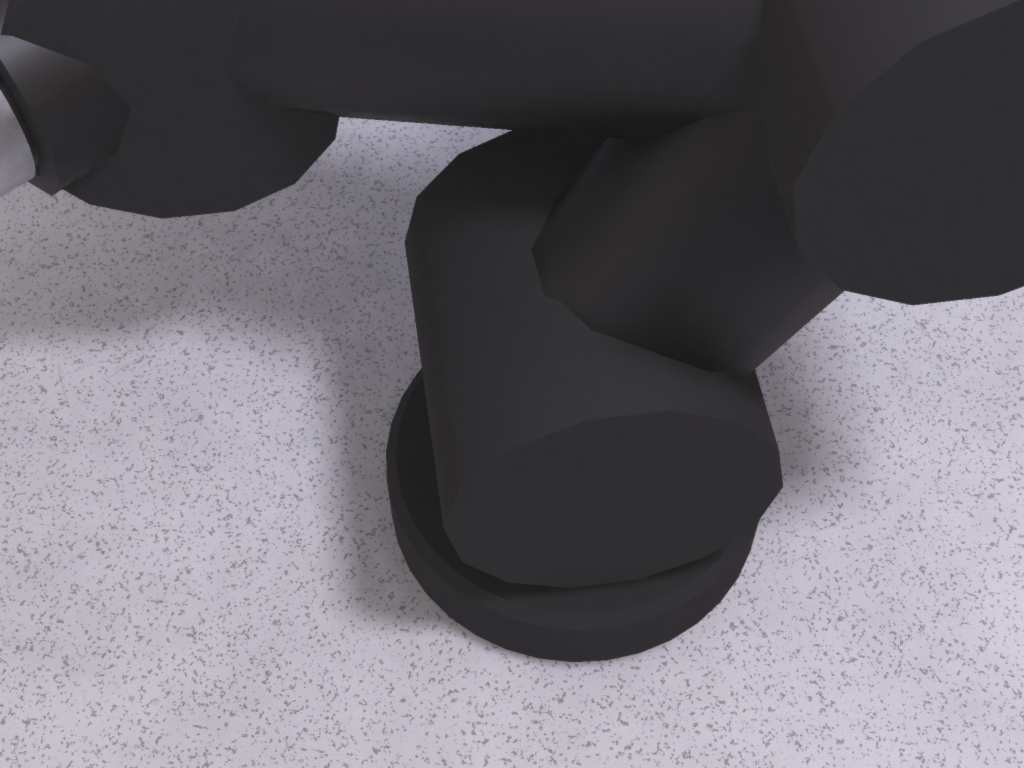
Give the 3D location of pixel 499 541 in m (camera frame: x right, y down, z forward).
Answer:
(-0.004, 0.050, 0.456)

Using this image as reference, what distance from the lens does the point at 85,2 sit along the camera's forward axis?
0.41 meters

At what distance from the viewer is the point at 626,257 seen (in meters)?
0.41

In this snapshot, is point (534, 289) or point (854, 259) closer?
point (854, 259)

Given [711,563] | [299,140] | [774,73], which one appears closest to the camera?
[774,73]

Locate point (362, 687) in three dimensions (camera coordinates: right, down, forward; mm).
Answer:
(-53, 107, 513)

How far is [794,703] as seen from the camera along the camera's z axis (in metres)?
0.51

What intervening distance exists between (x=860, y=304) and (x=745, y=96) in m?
0.26

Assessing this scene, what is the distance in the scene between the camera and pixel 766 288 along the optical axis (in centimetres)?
39.7

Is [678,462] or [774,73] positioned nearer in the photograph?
[774,73]

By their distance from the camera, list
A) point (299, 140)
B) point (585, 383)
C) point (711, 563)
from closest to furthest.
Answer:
point (585, 383) → point (299, 140) → point (711, 563)

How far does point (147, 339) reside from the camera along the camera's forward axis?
59.9 centimetres

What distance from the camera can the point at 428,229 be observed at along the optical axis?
18.81 inches

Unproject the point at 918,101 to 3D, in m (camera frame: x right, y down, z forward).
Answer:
(0.089, -0.062, 0.317)

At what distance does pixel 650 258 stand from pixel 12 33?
19.1 cm

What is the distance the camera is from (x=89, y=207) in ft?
2.10

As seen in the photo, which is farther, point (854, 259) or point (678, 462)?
point (678, 462)

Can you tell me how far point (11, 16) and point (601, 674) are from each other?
290mm

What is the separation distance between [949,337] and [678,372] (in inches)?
8.89

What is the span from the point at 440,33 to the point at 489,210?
78mm

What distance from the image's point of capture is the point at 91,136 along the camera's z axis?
43.7cm

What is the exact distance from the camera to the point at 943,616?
0.53 metres

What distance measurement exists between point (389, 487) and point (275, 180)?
0.12 metres
